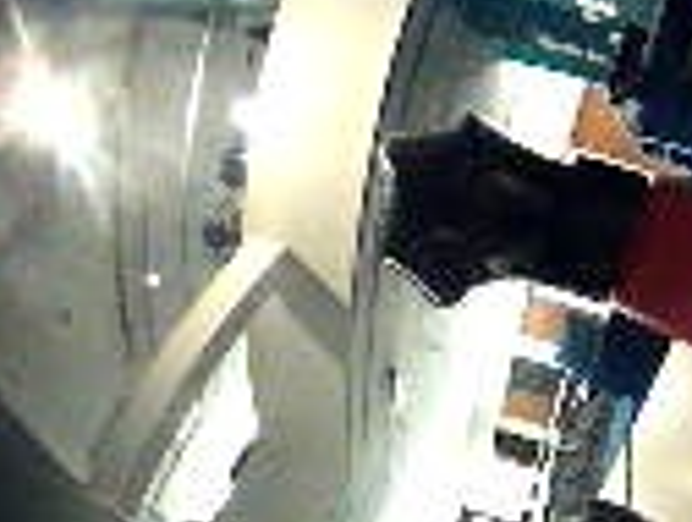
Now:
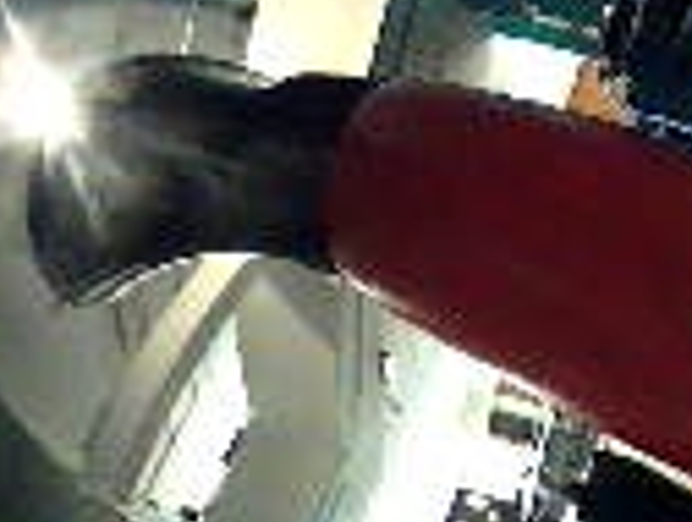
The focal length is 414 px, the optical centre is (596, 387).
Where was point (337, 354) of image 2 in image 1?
[345, 372]
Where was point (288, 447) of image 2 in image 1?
[295, 464]
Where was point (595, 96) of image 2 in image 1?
[605, 123]
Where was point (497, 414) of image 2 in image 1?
[501, 436]
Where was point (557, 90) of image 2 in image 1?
[564, 116]
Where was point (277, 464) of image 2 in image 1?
[283, 480]
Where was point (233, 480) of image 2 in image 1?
[239, 495]
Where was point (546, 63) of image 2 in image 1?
[554, 88]
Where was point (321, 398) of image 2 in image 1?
[328, 415]
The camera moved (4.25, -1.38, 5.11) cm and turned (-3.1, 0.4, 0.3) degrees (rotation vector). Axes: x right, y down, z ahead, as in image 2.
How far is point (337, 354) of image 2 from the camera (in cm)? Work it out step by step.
Match in image 1: (345, 372)
Lens distortion: too large to triangulate
Depth ≈ 391.0 cm
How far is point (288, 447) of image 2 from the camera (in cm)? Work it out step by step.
Match in image 1: (295, 464)
Lens distortion: too large to triangulate
Depth ≈ 425.7 cm
